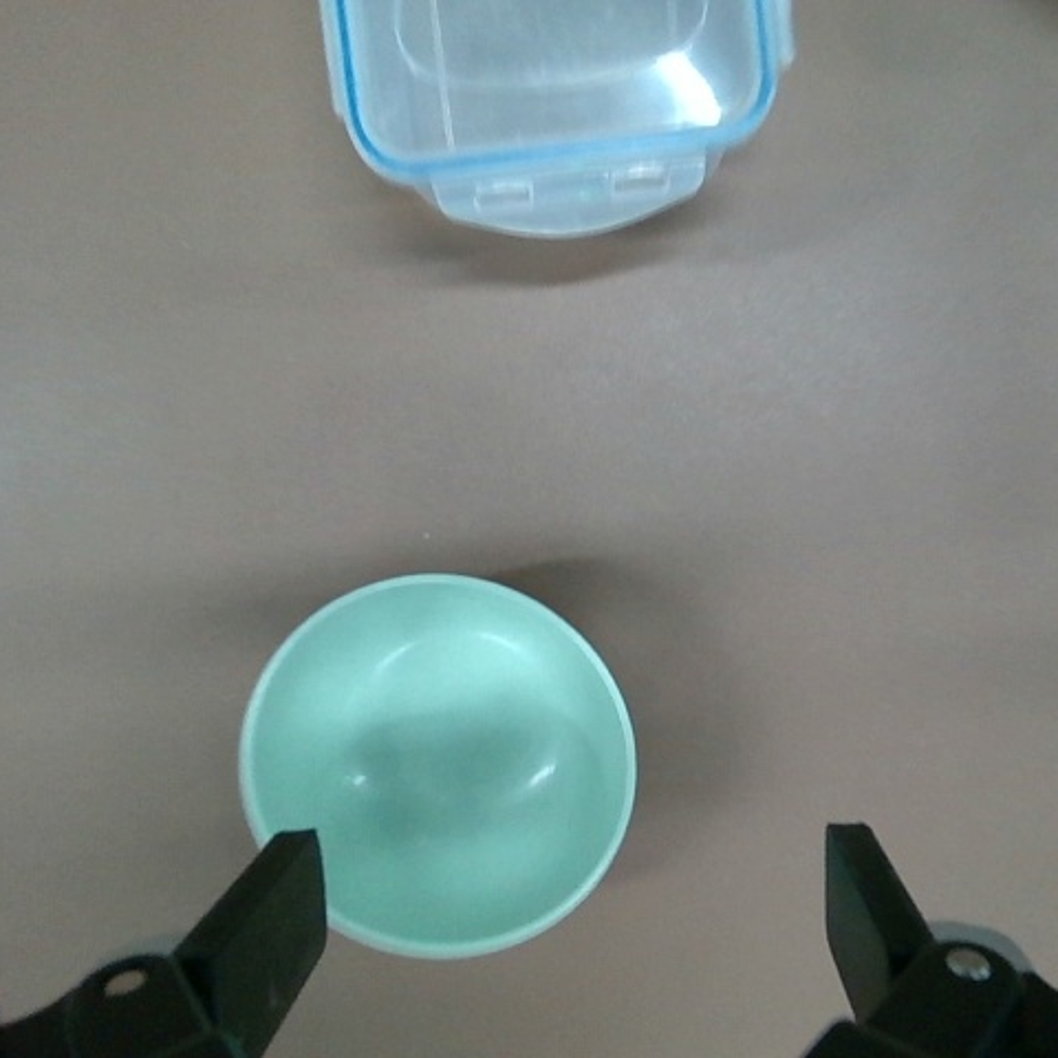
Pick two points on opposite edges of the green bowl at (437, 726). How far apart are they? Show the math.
True span ≈ 13.2 cm
Opposite edges: (314, 617), (570, 911)
Apparent span = √((570 − 314)² + (911 − 617)²) = 390 px
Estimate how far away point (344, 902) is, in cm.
30.4
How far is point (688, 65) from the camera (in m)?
0.301
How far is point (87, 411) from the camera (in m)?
0.320
